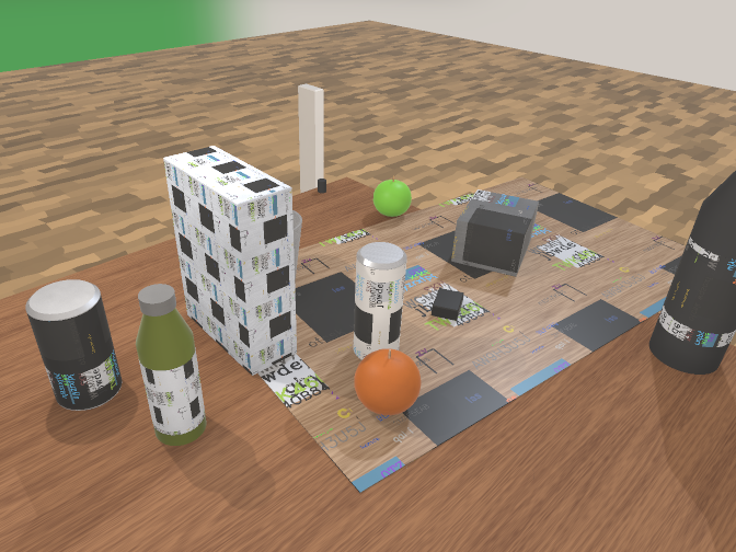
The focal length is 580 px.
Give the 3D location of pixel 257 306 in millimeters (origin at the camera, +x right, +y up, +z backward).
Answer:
(-114, -31, -600)

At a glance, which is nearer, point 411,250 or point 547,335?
point 547,335

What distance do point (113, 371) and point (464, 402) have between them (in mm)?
367

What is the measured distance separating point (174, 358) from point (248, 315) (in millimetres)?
109

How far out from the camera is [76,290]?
1.819ft

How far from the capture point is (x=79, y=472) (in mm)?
524

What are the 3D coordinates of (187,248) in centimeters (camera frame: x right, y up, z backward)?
(-20.3, 3.1, -65.1)

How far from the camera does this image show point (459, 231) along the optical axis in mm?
836

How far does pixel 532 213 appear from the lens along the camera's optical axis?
85.8cm

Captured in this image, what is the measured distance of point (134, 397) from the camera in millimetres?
607

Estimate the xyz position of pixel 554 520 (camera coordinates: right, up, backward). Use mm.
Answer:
(160, -210, -508)

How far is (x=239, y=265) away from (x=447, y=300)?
29.4cm

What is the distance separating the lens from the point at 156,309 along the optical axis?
48.1 centimetres

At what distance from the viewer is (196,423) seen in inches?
21.85

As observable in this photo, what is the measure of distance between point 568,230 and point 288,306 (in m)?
0.541

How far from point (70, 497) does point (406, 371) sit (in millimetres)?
322

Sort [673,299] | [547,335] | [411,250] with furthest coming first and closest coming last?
[411,250] → [547,335] → [673,299]

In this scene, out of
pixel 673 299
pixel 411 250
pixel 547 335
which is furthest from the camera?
pixel 411 250

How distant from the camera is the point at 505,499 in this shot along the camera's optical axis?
0.523 meters

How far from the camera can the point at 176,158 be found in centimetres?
61.6

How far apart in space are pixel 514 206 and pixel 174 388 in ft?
1.856

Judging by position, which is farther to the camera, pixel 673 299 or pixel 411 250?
pixel 411 250
